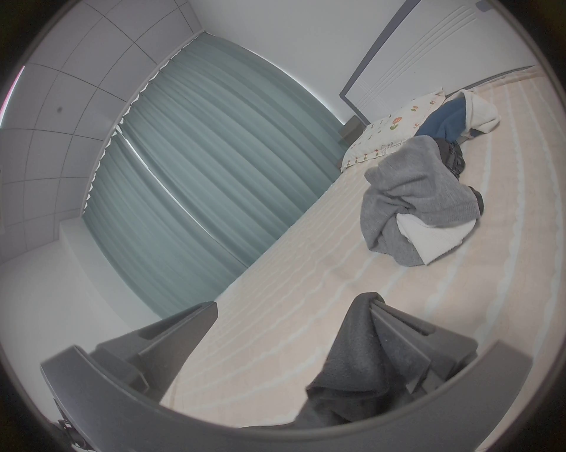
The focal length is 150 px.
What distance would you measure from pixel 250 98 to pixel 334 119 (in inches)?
32.89

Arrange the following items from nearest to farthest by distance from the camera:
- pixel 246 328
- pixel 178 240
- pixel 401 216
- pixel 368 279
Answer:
pixel 401 216 → pixel 368 279 → pixel 246 328 → pixel 178 240

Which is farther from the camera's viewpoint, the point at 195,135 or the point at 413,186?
the point at 195,135

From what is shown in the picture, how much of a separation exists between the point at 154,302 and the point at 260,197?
2.044 m

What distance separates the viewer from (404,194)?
0.198 meters

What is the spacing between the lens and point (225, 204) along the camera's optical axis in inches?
54.07

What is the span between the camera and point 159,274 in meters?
1.499

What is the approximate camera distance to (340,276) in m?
0.308

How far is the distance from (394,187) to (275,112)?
1449 mm

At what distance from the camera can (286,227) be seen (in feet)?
4.702

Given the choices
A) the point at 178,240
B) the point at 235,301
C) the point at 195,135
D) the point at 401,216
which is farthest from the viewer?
the point at 178,240

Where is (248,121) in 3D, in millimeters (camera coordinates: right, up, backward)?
(-313, 974, -1230)

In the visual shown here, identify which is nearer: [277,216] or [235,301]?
[235,301]

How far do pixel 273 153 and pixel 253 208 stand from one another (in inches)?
21.20

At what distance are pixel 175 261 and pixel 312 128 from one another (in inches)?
78.03

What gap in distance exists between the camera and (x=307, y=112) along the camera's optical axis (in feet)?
4.078

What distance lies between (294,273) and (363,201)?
0.313 m

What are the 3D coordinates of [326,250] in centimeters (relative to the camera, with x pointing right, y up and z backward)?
(13.3, -7.2, -44.3)

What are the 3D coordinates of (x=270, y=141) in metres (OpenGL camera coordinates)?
(-0.108, 0.775, -1.279)

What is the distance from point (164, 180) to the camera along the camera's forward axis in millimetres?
1292

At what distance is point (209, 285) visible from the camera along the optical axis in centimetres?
153.4

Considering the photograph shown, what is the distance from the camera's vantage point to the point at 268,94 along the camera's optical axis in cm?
118.6

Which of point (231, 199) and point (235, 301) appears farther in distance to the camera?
point (231, 199)
